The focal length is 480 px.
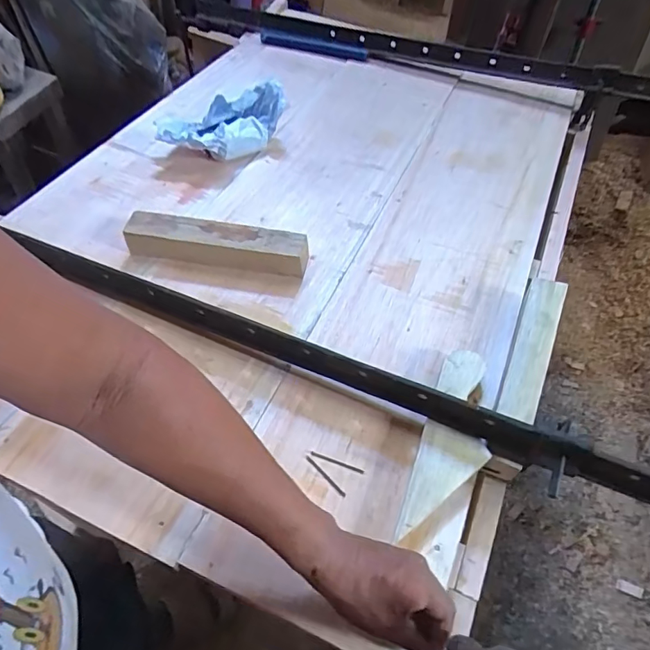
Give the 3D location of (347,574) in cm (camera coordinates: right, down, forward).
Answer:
(1.9, 20.9, 39.3)

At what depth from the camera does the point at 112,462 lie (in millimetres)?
539

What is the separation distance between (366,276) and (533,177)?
38.9cm

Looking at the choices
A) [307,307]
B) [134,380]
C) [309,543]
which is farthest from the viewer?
[307,307]

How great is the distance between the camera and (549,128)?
3.119 feet

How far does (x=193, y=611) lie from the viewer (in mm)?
1039

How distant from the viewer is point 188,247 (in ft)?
2.34

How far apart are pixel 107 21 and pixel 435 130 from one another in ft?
4.24

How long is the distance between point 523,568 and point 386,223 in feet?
3.10

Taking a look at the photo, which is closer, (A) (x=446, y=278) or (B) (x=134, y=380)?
(B) (x=134, y=380)

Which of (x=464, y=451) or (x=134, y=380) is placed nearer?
(x=134, y=380)

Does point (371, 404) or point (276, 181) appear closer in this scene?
point (371, 404)

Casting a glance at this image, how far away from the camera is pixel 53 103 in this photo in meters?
1.59

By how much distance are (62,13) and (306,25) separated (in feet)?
3.28

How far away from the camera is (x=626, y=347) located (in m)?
1.49

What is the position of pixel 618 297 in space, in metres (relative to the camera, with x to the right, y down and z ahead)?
(0.999, -0.093, 1.606)

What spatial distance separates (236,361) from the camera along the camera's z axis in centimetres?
62.5

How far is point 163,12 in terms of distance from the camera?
199.7 cm

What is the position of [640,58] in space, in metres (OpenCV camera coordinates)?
(1.190, -1.001, 1.804)

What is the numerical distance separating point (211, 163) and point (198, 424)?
0.66 meters

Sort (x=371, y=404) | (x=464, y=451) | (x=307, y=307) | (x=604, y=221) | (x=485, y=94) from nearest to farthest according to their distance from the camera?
(x=464, y=451) → (x=371, y=404) → (x=307, y=307) → (x=485, y=94) → (x=604, y=221)

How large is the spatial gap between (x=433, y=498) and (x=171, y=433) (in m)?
0.29

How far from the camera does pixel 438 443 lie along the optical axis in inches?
21.29
